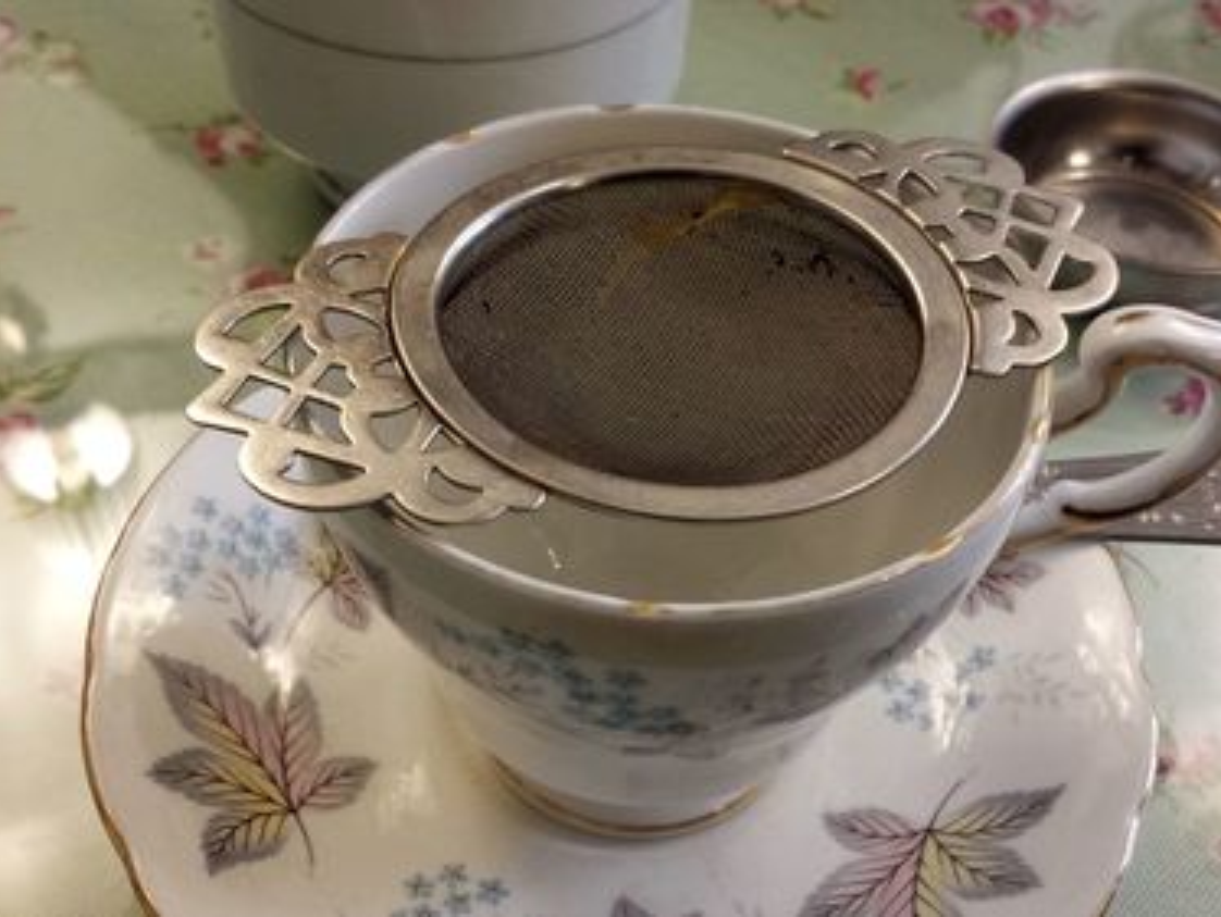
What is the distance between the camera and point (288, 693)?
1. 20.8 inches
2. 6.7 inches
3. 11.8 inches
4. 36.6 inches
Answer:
3
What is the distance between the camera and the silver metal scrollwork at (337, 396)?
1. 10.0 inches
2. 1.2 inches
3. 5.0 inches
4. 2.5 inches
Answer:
1
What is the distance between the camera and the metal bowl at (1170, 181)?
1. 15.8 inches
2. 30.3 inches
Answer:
1
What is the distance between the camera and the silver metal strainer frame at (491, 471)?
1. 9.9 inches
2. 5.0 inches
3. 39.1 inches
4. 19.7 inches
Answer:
1
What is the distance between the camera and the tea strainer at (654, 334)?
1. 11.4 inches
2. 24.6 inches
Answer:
1
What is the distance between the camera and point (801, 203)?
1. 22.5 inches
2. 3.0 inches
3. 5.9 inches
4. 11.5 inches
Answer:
4
